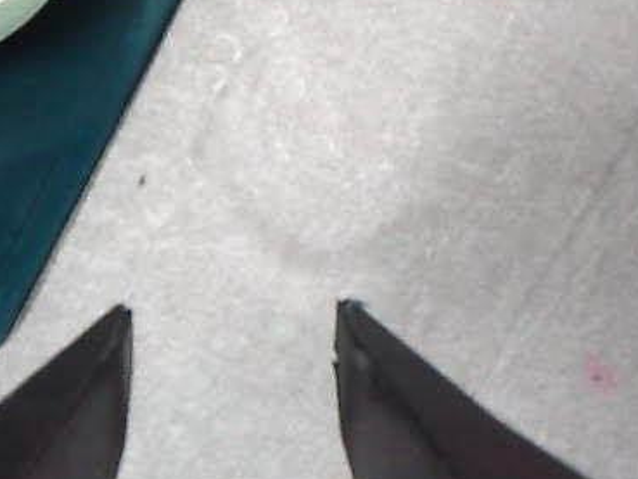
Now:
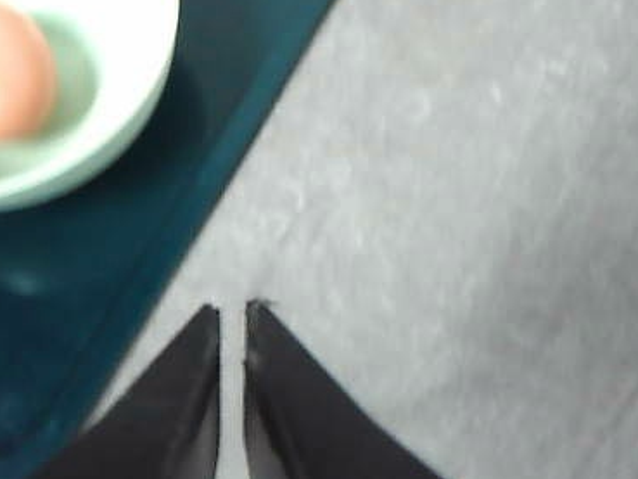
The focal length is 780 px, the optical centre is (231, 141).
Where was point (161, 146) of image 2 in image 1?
[86, 6]
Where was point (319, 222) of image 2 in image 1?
[258, 71]
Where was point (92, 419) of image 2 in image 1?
[39, 288]
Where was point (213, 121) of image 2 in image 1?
out of view
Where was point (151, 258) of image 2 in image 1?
[85, 122]
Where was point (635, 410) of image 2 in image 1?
[587, 227]
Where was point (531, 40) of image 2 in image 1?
out of view
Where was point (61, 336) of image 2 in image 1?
out of view
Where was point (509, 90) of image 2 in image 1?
out of view
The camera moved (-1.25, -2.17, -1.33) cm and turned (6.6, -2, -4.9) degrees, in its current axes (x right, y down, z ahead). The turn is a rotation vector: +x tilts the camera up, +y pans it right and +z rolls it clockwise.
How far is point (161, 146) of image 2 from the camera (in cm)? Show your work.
Same point in image 1: (86, 6)
Lens distortion: small
With the camera's turn undone = (86, 6) rotated by (-6.6, 2, 4.9) degrees = (124, 87)
Shift in y = 87 - 146 = -59 px
Pixels from centre = 87 - 141 = -54 px
Depth = (focal length * move down - pixels from centre * move ahead) / shift = (780 * (-2.17) - (-54) * (-1.33)) / (-59) = (-1692.6 - 71.82) / (-59) = -1764.42 / (-59) = 29.9 cm
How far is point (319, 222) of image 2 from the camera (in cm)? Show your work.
Same point in image 1: (258, 71)
Lens distortion: small
With the camera's turn undone = (258, 71) rotated by (-6.6, 2, 4.9) degrees = (287, 165)
Shift in y = 165 - 222 = -57 px
Pixels from centre = 165 - 141 = 24 px
Depth = (focal length * move down - pixels from centre * move ahead) / shift = (780 * (-2.17) - 24 * (-1.33)) / (-57) = (-1692.6 - (-31.92)) / (-57) = -1660.68 / (-57) = 29.1 cm
